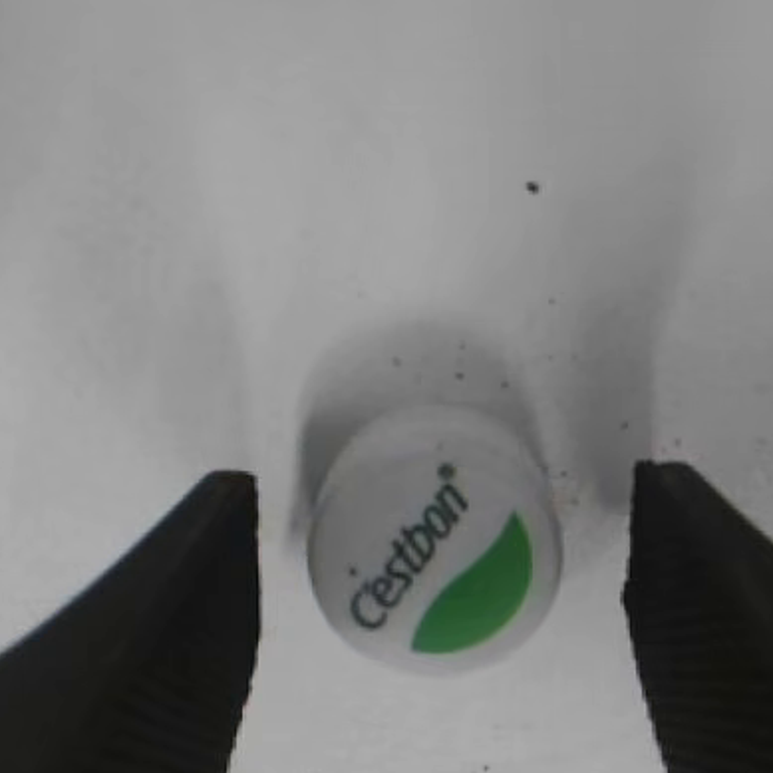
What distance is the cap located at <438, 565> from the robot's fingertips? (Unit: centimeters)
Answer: 0.9 cm
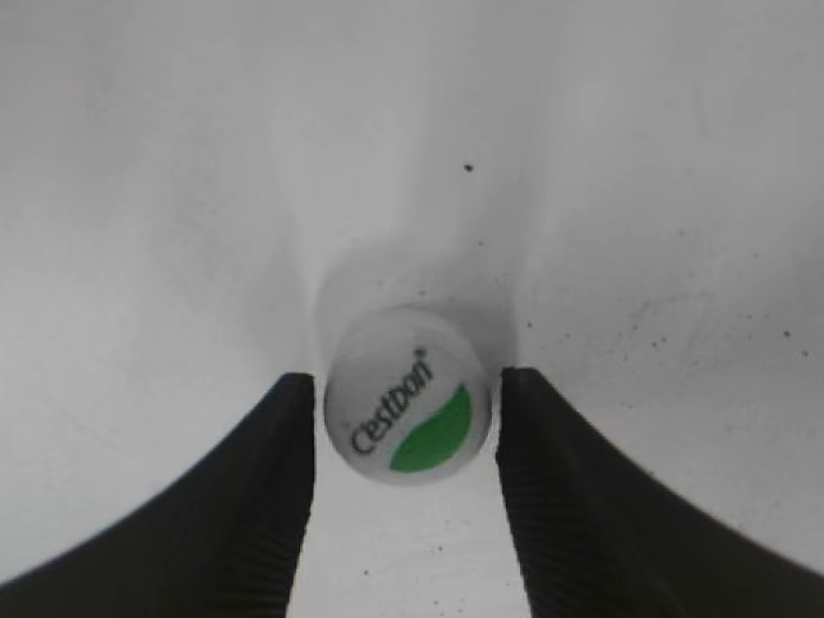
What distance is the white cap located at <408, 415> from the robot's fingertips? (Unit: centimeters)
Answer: 1.2 cm
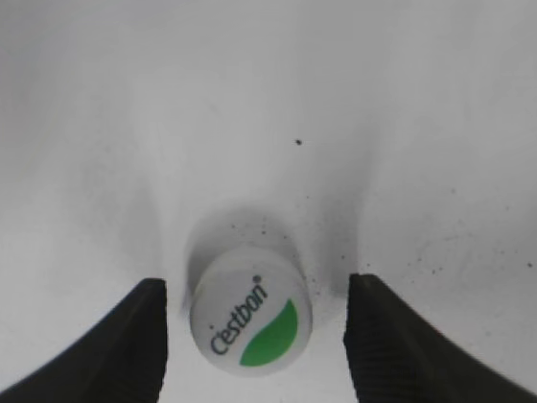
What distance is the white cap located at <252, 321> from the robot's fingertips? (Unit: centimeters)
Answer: 0.9 cm
